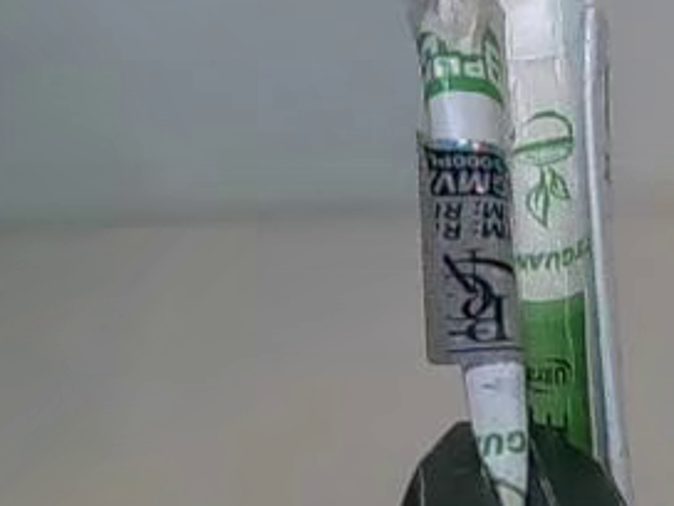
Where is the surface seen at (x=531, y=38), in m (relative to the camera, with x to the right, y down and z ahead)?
(0.025, -0.027, 0.126)

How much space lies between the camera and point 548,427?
4.22 inches

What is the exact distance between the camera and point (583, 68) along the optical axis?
12.6 centimetres

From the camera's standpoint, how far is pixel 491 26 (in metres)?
0.120

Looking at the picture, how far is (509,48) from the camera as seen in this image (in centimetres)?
12.5

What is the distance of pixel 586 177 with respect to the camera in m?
0.123

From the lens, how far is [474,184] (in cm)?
11.2

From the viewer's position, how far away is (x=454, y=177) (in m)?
0.113

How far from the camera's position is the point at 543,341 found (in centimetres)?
11.6

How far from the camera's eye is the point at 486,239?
0.111 metres
